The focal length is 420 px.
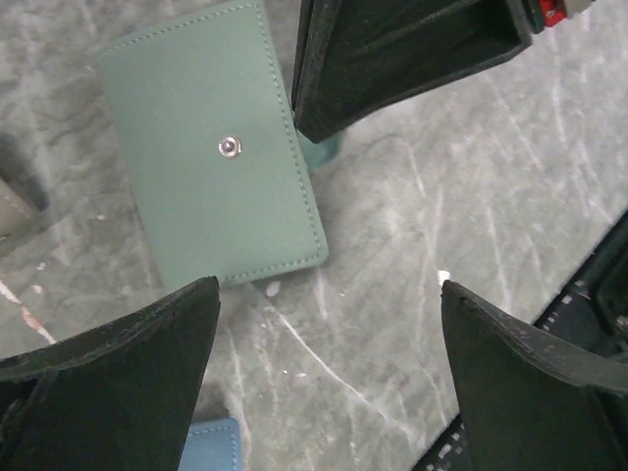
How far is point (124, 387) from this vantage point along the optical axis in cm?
8.9

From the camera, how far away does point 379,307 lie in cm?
23.5

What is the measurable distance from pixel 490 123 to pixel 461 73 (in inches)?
6.49

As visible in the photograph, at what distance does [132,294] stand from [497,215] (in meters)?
0.22

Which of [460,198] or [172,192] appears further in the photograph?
[460,198]

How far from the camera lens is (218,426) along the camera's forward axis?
17.6 centimetres

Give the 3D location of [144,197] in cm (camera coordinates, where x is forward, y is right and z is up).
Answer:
(17.4, -6.7, 1.5)

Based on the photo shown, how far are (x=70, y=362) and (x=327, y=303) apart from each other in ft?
0.50

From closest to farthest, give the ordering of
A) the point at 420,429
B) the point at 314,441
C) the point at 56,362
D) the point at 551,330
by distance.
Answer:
the point at 56,362
the point at 314,441
the point at 420,429
the point at 551,330

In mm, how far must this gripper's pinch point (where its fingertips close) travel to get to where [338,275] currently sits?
77

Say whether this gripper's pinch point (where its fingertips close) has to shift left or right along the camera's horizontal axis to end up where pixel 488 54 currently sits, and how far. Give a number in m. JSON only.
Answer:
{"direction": "right", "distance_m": 0.047}

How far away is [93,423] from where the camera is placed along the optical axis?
7.9 cm

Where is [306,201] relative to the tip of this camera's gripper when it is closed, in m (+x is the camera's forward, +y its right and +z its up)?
(0.014, -0.008, 0.031)

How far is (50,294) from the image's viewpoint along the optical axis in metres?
0.18

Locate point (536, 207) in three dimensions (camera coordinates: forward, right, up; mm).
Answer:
(287, 157, 20)

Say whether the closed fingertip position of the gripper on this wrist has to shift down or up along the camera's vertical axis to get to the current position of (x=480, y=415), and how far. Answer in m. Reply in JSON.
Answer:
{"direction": "down", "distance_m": 0.027}

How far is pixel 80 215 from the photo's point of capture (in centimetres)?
18.3

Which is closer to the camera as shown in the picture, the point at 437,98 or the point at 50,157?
the point at 50,157

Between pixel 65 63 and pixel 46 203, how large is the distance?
2.34 inches

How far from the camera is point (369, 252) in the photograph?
0.23m

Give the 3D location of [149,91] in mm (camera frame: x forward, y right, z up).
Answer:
(170, -64, 56)

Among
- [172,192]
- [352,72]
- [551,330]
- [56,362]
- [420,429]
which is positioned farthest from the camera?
[551,330]

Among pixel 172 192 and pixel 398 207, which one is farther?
pixel 398 207

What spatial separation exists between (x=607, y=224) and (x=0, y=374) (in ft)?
1.24

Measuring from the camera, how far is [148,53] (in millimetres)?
170

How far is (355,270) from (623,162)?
0.876 ft

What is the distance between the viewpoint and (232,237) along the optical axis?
6.57 inches
